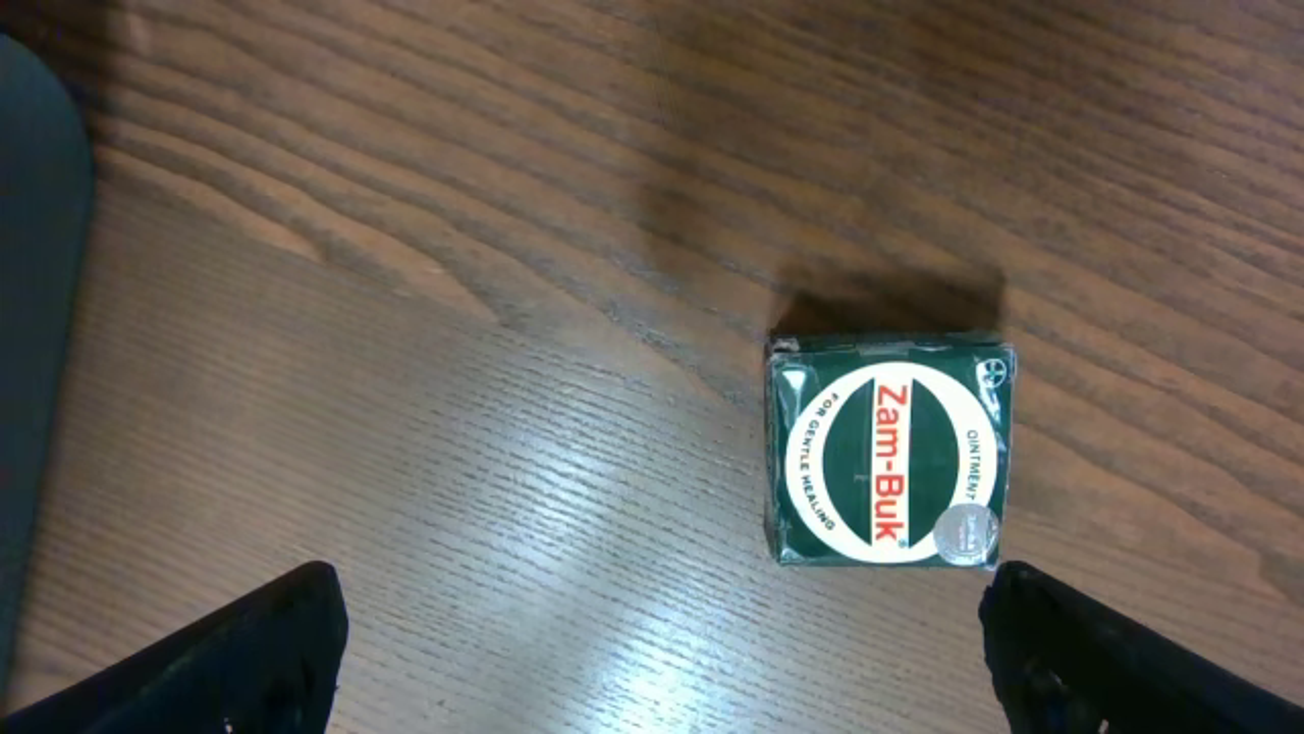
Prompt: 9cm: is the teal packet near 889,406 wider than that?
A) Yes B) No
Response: B) No

